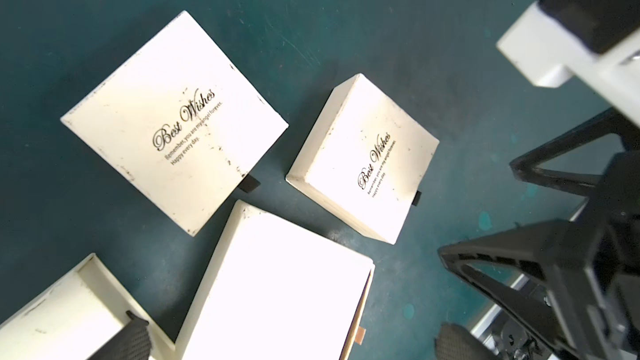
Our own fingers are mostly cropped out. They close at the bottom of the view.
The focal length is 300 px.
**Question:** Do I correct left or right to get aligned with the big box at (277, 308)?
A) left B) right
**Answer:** A)

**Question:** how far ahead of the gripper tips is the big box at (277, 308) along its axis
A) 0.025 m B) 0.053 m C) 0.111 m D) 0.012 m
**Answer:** B)

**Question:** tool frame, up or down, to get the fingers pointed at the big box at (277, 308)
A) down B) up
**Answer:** A)

